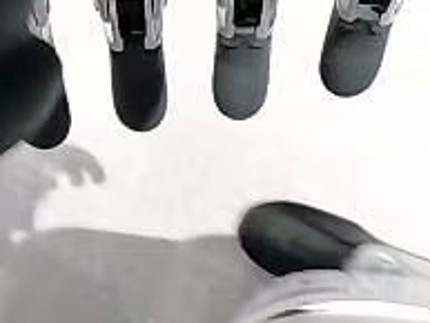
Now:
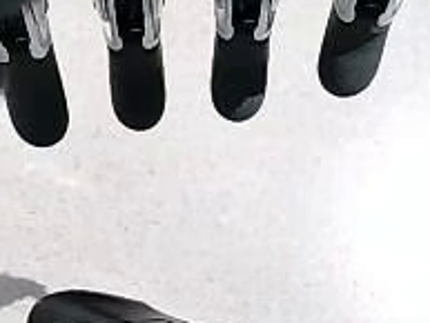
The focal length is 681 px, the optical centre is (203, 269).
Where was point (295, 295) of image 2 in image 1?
out of view
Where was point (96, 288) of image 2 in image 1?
[316, 199]
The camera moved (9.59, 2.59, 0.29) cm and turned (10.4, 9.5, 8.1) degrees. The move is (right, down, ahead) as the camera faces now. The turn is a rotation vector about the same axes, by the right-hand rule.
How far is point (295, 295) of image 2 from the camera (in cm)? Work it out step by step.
Same point in image 1: out of view, so can't triangulate
Depth by eye ~ 61.2 cm
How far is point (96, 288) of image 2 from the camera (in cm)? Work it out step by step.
Same point in image 1: (316, 199)
Lens distortion: small
With the camera's turn undone = (316, 199) rotated by (-10.4, -9.5, -8.1) degrees = (200, 316)
Parallax in x = 200 - 96 = 104 px
Pixels from centre = 200 - 203 = -3 px
Depth = (focal length * move right - pixels from centre * move ahead) / parallax = (681 * 9.59 - (-3) * 0.29) / 104 = (6530.79 - (-0.87)) / 104 = 6531.66 / 104 = 62.8 cm
